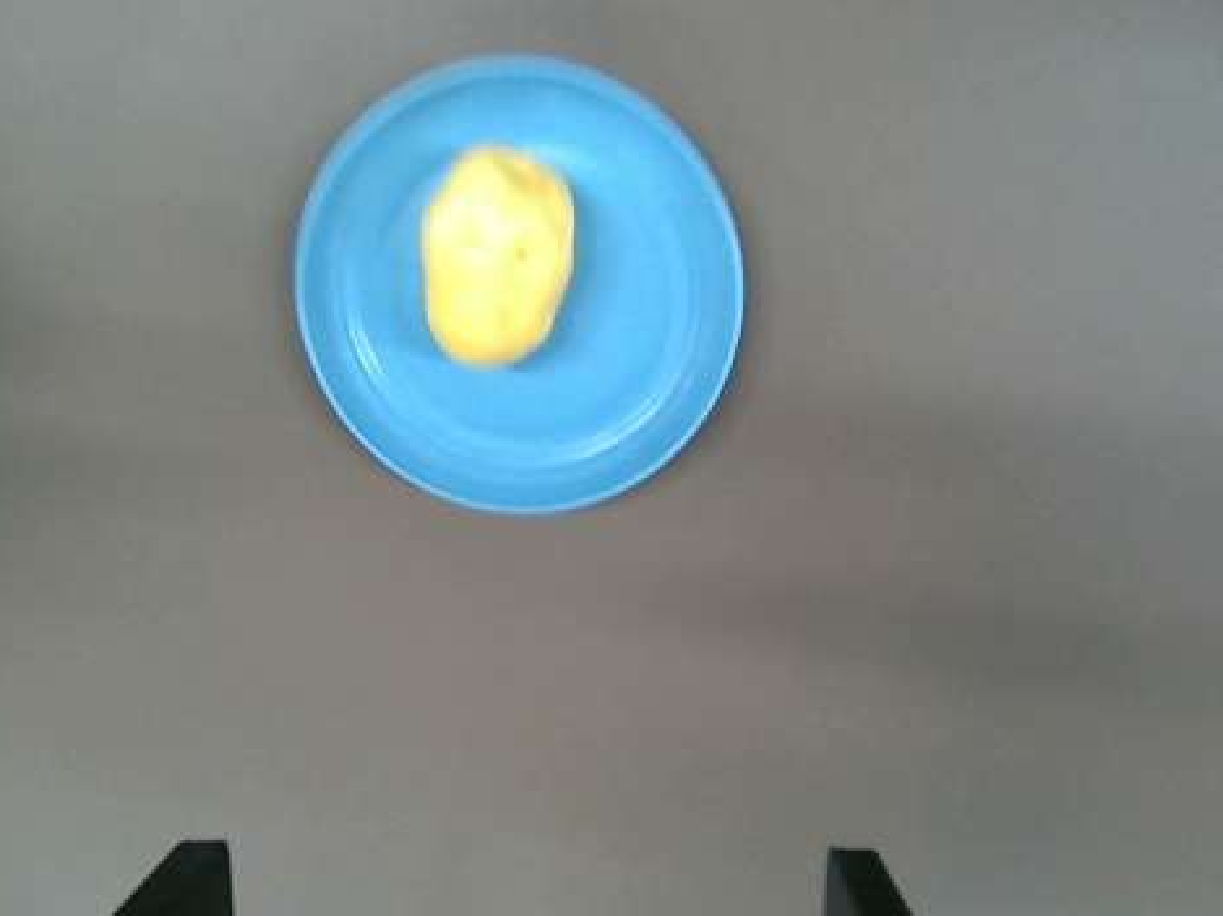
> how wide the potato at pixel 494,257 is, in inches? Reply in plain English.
The width across the potato at pixel 494,257 works out to 2.5 inches.
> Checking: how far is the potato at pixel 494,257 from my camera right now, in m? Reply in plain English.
The potato at pixel 494,257 lies at roughly 0.408 metres from the camera.
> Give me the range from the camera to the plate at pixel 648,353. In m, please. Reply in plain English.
The camera sees the plate at pixel 648,353 at a depth of 0.480 metres.
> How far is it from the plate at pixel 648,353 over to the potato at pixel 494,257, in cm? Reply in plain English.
The straight-line distance between the plate at pixel 648,353 and the potato at pixel 494,257 is 10.1 centimetres.
